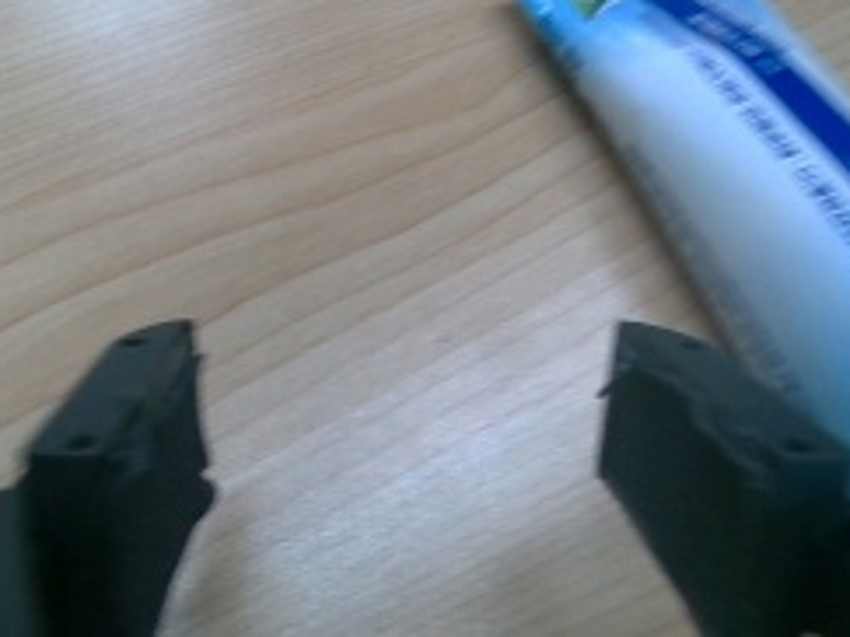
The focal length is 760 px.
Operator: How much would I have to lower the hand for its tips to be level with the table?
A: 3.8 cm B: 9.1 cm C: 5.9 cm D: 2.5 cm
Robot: D
